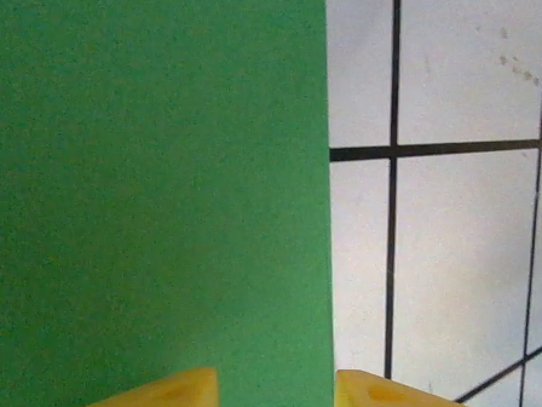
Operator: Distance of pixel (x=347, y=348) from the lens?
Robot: 0.144 metres
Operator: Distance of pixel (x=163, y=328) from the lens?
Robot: 0.106 metres
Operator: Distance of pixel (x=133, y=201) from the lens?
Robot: 0.098 metres
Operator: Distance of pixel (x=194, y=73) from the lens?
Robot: 0.103 metres
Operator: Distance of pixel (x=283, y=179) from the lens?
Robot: 0.121 metres
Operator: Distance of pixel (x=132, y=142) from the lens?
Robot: 0.096 metres
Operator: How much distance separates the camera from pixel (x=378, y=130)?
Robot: 0.142 metres
